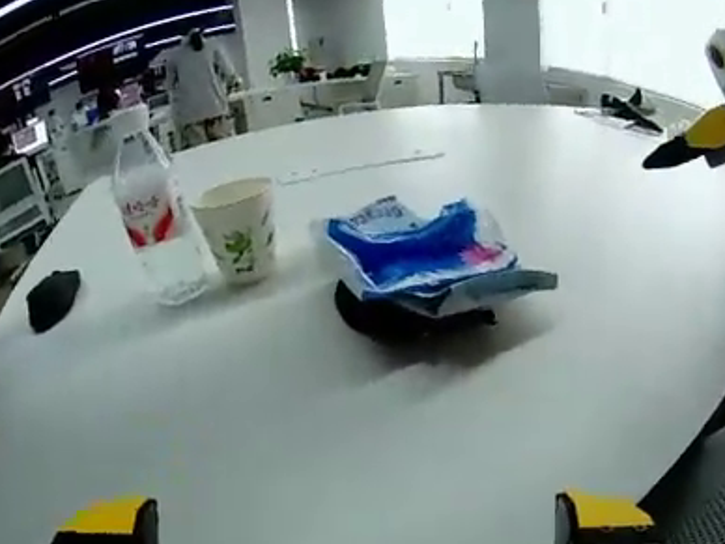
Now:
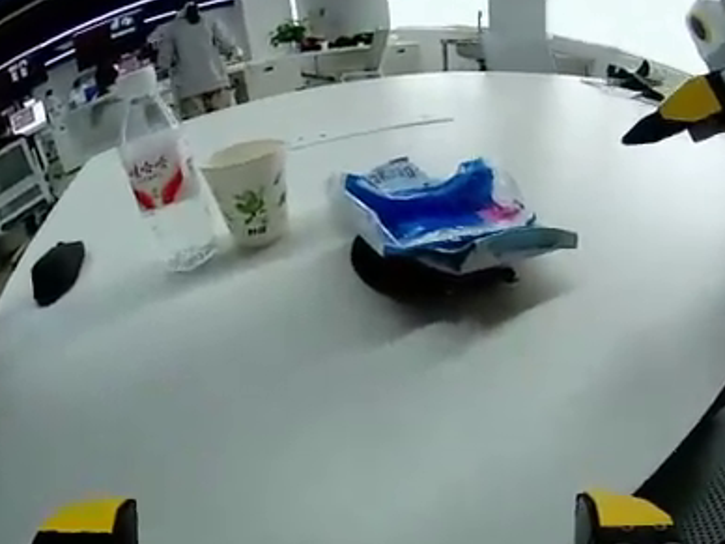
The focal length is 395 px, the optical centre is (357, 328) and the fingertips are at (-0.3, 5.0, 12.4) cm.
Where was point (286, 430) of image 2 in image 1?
[270, 464]
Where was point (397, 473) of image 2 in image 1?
[377, 507]
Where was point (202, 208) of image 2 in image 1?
[193, 246]
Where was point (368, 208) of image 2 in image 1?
[348, 253]
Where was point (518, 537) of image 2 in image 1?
out of view
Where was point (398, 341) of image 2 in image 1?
[380, 380]
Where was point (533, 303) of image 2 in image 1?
[513, 344]
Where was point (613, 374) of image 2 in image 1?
[593, 411]
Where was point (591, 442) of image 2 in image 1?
[574, 472]
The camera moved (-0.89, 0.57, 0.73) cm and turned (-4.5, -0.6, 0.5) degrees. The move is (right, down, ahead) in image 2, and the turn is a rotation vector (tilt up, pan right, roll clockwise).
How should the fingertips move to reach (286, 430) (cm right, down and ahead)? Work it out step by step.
Same point in image 1: (270, 464)
Lens distortion: too large to triangulate
Depth by eye ≈ 19.8 cm
Right of the camera ≈ -3.7 cm
Down from the camera ≈ 5.3 cm
Offset = (right, down, depth) − fingertips = (-3.7, 5.3, 19.8) − (-0.3, 5.0, 12.4) = (-3.4, 0.3, 7.4) cm
Is that point where the fingertips would close? no
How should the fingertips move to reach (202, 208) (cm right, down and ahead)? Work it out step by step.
Same point in image 1: (193, 246)
Lens distortion: too large to triangulate
Depth by eye ≈ 30.3 cm
Right of the camera ≈ -13.0 cm
Down from the camera ≈ -10.1 cm
Offset = (right, down, depth) − fingertips = (-13.0, -10.1, 30.3) − (-0.3, 5.0, 12.4) = (-12.7, -15.1, 17.9) cm
Is that point where the fingertips would close? no
